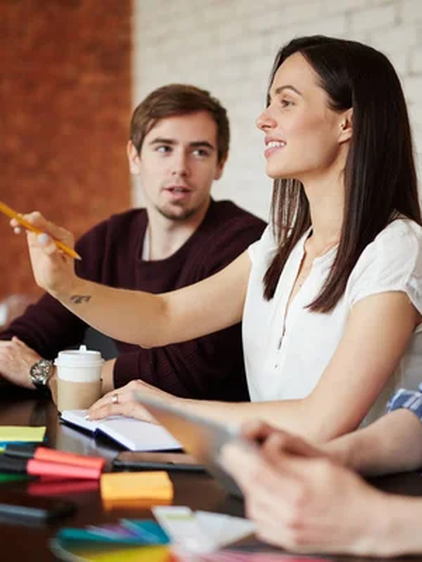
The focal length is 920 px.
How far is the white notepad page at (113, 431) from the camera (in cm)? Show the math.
Edges: (59, 415), (182, 447)
Real size ~ 19.8 cm
Apparent size = sqrt((182 - 59)**2 + (447 - 415)**2) = 127 px
Distance = focal length * real size / apparent size = 920 * 19.8 / 127 = 143.4 cm
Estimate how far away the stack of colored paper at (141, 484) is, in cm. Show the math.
Edges: (99, 486), (173, 486)
Real size ~ 9.1 cm
Apparent size = 173 - 99 = 74 px
Distance = focal length * real size / apparent size = 920 * 9.1 / 74 = 113.1 cm
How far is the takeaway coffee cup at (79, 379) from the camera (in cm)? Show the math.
Edges: (81, 347), (80, 410)
Real size ~ 11.2 cm
Apparent size = sqrt((81 - 80)**2 + (410 - 347)**2) = 63 px
Distance = focal length * real size / apparent size = 920 * 11.2 / 63 = 163.6 cm
